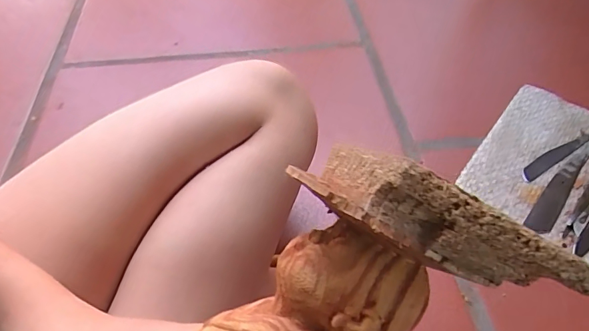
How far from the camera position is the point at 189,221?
0.330 metres

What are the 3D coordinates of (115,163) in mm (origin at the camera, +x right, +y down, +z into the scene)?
(-142, -2, 350)

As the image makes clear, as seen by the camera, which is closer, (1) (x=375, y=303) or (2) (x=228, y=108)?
(1) (x=375, y=303)

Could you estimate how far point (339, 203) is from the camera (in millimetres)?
123

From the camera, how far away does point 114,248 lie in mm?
321

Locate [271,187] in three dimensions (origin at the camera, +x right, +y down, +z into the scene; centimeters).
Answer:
(-1.8, 1.7, 34.1)

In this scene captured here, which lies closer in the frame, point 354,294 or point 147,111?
point 354,294

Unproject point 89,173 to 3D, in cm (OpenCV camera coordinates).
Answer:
(-16.0, 0.6, 34.3)

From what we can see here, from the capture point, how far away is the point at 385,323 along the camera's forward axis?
137 mm

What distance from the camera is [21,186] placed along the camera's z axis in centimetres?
32.8

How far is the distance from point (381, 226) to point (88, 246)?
0.267 metres

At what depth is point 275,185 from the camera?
34.1cm

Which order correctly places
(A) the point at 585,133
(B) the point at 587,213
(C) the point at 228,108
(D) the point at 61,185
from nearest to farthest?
(D) the point at 61,185 < (C) the point at 228,108 < (B) the point at 587,213 < (A) the point at 585,133

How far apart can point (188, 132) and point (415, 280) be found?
268mm

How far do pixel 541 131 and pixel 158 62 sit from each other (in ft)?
1.934

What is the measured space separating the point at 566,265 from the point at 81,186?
32.5 cm

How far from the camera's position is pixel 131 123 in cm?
37.1

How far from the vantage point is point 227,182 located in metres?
0.344

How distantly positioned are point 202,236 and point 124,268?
0.058 meters

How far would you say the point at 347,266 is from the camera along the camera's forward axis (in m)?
0.137

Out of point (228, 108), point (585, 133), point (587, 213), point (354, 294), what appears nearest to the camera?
point (354, 294)

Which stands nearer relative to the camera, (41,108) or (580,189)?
(580,189)

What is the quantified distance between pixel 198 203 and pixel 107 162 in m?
0.083
